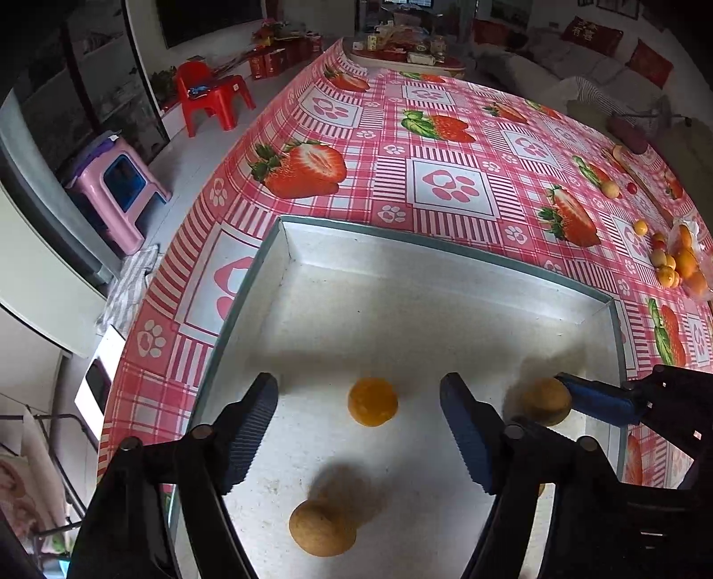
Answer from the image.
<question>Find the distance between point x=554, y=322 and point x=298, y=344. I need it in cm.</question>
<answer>around 15.7 cm</answer>
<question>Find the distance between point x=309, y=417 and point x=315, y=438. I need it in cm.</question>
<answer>around 1.1 cm</answer>
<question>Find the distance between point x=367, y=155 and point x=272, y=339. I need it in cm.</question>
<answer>around 18.3 cm</answer>
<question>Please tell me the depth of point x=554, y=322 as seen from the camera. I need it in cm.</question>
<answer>around 14.5 cm</answer>
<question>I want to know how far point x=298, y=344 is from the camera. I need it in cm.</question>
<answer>around 13.8 cm</answer>
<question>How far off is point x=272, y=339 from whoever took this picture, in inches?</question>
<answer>around 5.5 in</answer>
